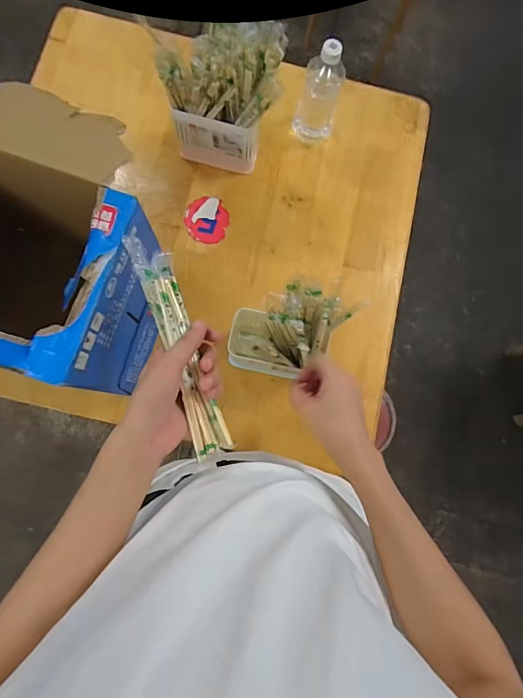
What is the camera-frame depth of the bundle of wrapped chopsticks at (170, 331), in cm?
43.2
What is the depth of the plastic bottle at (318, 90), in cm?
69.7
